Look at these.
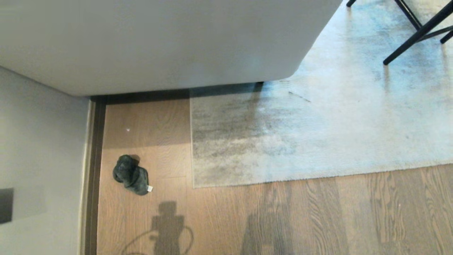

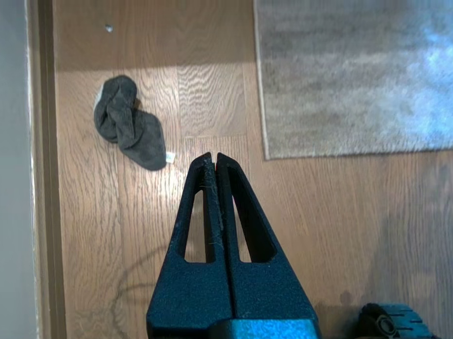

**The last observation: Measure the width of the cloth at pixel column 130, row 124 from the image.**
About 3.9 inches

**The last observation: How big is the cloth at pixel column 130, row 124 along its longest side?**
About 7.2 inches

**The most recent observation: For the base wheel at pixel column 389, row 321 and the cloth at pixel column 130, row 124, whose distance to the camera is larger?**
The cloth

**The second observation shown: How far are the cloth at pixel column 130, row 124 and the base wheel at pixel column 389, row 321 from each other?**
About 19.5 inches

